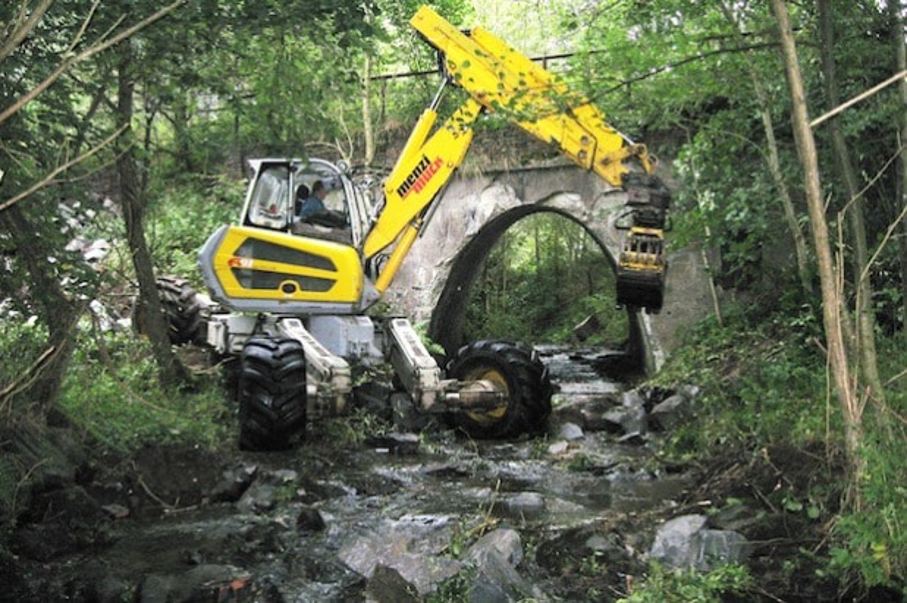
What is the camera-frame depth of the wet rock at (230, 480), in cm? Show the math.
Edge pixels: (247, 464), (219, 502)
True size across the view ~ 34.8 cm
Size in pixels = sqrt((247 - 219)**2 + (502 - 464)**2) = 47 px
Focal length ~ 880 px
Distance = focal length * true size / size in pixels = 880 * 34.8 / 47 = 651.6 cm
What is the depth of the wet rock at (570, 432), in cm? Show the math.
Edge pixels: (557, 433), (584, 433)
True size across the view ~ 27.1 cm
Size in pixels = 584 - 557 = 27 px
Distance = focal length * true size / size in pixels = 880 * 27.1 / 27 = 883.3 cm
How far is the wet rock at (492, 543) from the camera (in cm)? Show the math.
Edge pixels: (467, 552), (523, 555)
True size across the view ~ 31.4 cm
Size in pixels = sqrt((523 - 467)**2 + (555 - 552)**2) = 56 px
Distance = focal length * true size / size in pixels = 880 * 31.4 / 56 = 493.4 cm
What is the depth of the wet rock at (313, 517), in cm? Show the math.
Edge pixels: (296, 523), (326, 523)
True size across the view ~ 19.3 cm
Size in pixels = 326 - 296 = 30 px
Distance = focal length * true size / size in pixels = 880 * 19.3 / 30 = 566.1 cm
